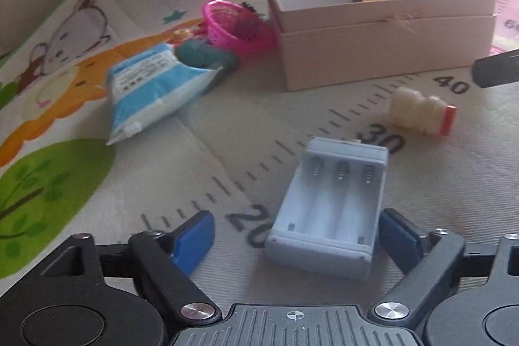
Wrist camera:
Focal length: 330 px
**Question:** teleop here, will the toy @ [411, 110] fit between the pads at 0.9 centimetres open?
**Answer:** Nope.

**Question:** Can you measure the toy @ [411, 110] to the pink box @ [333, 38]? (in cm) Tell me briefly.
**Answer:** The distance separating the toy @ [411, 110] and the pink box @ [333, 38] is roughly 8.3 centimetres.

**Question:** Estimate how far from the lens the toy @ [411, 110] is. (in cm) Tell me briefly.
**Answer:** From the lens, the toy @ [411, 110] is about 20.6 centimetres away.

